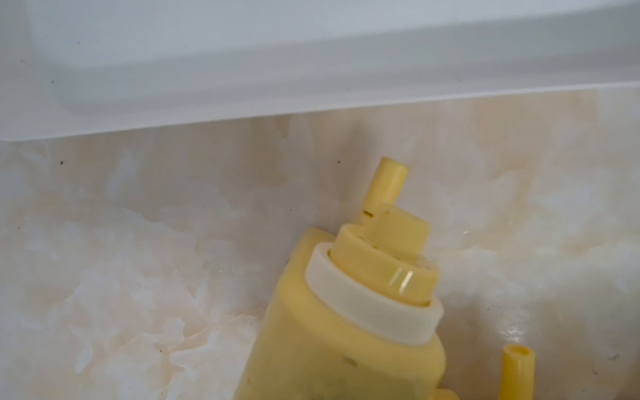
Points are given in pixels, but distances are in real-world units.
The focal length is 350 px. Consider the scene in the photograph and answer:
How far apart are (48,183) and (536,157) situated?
21.2 centimetres

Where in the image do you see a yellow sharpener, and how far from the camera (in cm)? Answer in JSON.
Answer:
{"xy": [329, 375], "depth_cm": 7.5}

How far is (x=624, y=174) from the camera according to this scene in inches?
5.81

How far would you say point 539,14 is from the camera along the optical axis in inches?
5.51

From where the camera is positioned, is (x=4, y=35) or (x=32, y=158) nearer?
(x=4, y=35)

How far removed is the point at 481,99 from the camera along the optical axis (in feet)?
0.479

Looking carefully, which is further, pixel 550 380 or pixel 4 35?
pixel 550 380

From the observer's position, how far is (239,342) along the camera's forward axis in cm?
16.4

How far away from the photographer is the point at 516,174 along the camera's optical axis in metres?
0.149

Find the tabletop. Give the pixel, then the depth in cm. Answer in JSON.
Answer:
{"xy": [1, 282], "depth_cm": 16.5}

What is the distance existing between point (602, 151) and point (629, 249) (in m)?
0.039

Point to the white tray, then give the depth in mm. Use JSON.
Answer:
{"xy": [274, 34], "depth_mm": 143}

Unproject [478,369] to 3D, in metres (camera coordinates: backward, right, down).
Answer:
(-0.161, 0.070, 0.072)

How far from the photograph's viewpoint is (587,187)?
0.149 m

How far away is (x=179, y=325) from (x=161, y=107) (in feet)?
0.315

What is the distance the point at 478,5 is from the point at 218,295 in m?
0.151

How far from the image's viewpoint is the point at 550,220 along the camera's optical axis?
0.151m

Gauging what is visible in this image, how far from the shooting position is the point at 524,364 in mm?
135

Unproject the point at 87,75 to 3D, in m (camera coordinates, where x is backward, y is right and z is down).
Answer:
(-0.148, -0.101, -0.050)
